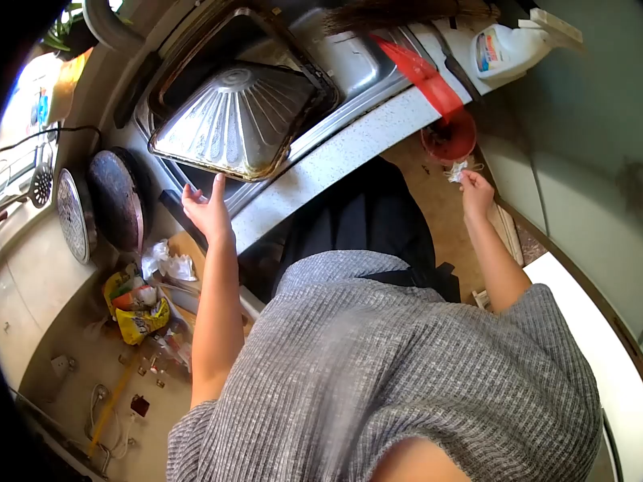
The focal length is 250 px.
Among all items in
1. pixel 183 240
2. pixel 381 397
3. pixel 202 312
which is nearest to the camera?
pixel 381 397

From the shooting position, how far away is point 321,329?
0.759ft

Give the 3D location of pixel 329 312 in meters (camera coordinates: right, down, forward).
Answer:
(0.007, 0.074, 0.247)

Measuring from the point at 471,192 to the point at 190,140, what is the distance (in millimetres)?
554

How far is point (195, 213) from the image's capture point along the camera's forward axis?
377 mm

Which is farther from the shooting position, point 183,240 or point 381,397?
point 183,240

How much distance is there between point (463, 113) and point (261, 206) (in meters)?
0.883

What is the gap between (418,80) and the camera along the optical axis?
0.340m

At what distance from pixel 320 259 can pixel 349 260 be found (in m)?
0.049

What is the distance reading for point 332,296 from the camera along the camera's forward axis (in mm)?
257

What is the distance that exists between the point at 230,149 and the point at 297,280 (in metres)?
0.262

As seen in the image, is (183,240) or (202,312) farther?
(183,240)

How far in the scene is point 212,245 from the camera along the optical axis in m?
0.357

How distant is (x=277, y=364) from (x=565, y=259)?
0.964m

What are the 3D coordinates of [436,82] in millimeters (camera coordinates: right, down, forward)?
(191, -284, 334)

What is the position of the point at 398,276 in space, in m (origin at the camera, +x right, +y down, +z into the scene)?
(0.110, 0.051, 0.340)

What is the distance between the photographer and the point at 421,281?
1.107 feet

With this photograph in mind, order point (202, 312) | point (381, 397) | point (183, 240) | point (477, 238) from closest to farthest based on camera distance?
point (381, 397) → point (202, 312) → point (477, 238) → point (183, 240)

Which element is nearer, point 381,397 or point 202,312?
point 381,397

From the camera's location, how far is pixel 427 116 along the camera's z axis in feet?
1.233

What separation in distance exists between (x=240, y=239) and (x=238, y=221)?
0.046m

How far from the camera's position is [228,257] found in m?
0.365

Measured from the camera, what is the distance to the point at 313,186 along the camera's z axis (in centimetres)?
47.2
